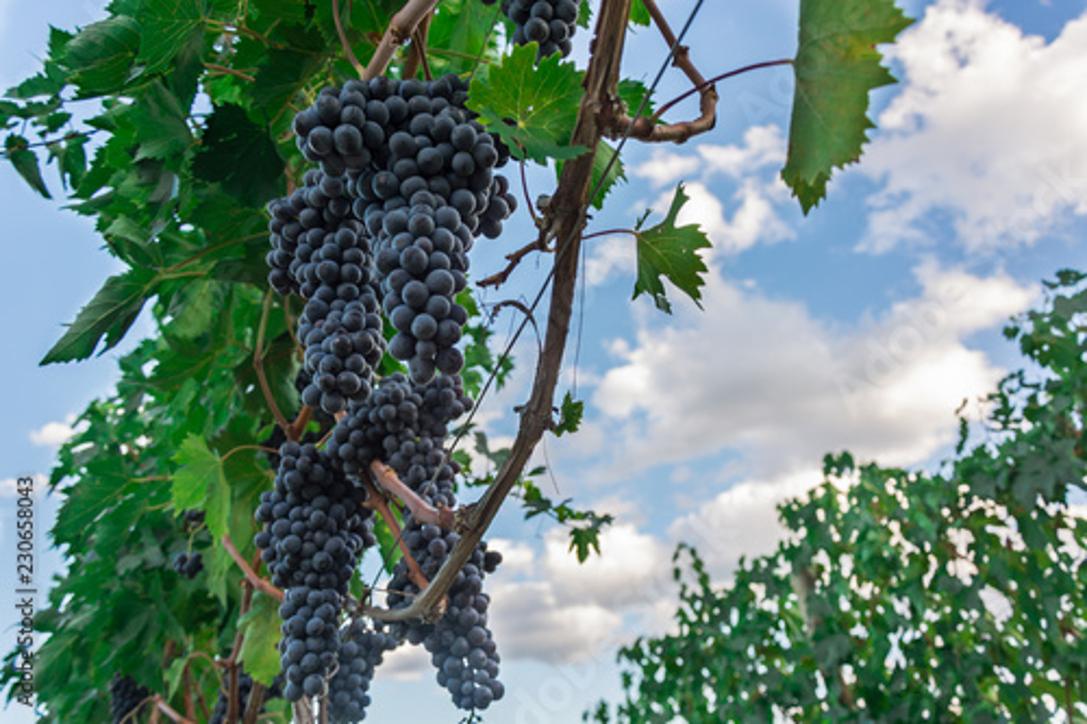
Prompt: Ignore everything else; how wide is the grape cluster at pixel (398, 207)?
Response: Approximately 4.5 in.

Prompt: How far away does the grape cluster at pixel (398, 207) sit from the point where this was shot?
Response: Approximately 21.8 in.

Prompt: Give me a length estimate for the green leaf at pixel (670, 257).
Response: Approximately 2.7 in.

